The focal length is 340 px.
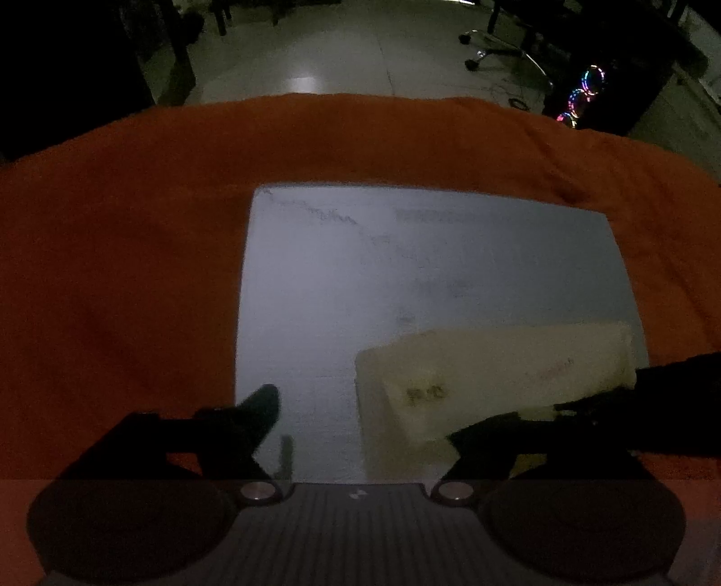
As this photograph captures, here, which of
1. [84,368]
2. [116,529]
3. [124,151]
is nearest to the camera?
[116,529]

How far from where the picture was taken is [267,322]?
21.9 centimetres

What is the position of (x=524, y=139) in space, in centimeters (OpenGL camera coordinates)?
(21.0, 21.7, -35.3)

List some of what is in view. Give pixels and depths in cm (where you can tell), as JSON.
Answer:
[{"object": "orange cloth", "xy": [135, 253], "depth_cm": 26.5}, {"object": "pale grey-white board", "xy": [406, 271], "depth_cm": 23.9}, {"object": "cream tissue pack", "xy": [491, 383]}]

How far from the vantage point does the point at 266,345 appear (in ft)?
0.703

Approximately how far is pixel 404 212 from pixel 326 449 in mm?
183

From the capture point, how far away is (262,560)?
0.128ft

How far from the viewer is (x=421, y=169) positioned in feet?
1.040

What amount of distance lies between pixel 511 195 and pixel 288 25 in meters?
2.013

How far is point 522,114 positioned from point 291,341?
429 millimetres

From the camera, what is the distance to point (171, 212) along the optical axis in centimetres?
28.3

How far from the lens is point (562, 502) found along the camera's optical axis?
0.159 ft

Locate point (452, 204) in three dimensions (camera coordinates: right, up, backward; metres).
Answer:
(0.076, 0.086, -0.261)

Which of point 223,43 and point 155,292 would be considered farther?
point 223,43

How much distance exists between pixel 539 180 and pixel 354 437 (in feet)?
1.108

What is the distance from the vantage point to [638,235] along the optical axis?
0.322 m

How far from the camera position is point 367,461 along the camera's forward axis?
193 millimetres

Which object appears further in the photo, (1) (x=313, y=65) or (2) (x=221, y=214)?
(1) (x=313, y=65)
